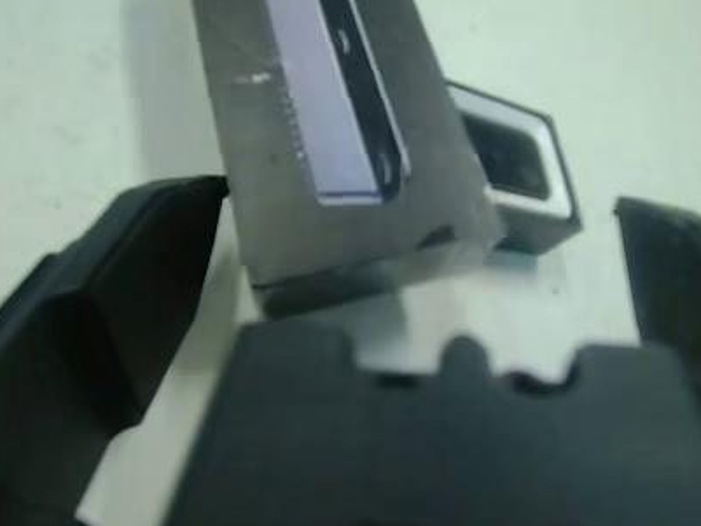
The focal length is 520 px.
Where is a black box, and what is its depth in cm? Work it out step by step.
Position in the image: (514, 140)
Edges: (499, 99), (547, 250)
Span in pixels = √((547 - 499)² + (250 - 99)²) = 158 px
Physical span ≈ 5.4 cm
Depth = focal length × physical span / span in pixels = 520 × 5.4 / 158 = 17.8 cm
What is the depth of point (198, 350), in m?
0.112
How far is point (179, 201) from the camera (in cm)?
9.0
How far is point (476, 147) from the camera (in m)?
0.162
